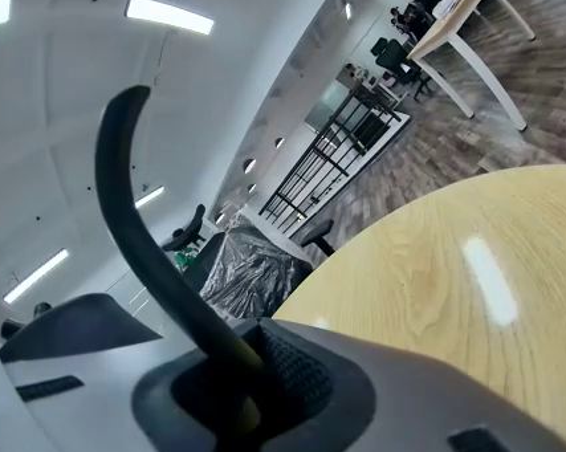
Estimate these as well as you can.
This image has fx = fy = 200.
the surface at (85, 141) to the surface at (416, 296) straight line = 13ft.
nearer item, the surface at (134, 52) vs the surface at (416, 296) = The surface at (416, 296).
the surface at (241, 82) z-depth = 10ft.
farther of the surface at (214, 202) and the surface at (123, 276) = The surface at (214, 202).
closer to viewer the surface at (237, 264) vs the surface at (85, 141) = The surface at (237, 264).
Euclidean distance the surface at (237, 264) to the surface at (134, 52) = 11ft.
